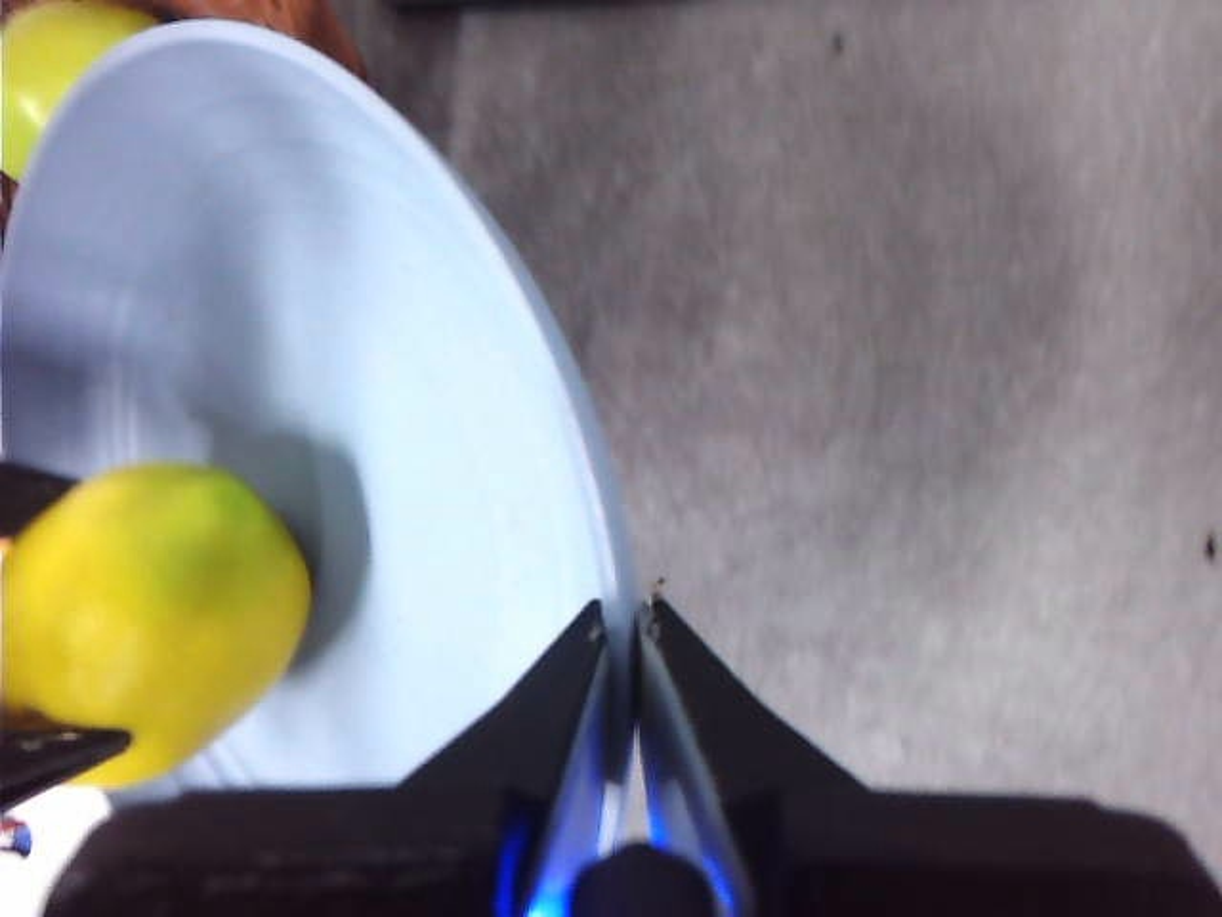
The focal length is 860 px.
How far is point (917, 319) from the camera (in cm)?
24.0
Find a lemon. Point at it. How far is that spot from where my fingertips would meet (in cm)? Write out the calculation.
Where the fingertips would meet: at (633, 662), depth ≈ 12.3 cm
Lemon: at (159, 583), depth ≈ 17.5 cm
Forward = object depth − fingertip depth = 17.5 − 12.3 = 5.2 cm
Right of the fingertips ≈ -9.5 cm
Down from the fingertips ≈ -0.4 cm
Total distance = √(forward² + right² + down²) = √(5.2² + (-9.5)² + (-0.4)²) = 10.8 cm
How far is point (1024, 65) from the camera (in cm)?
22.8
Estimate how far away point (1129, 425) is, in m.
0.214
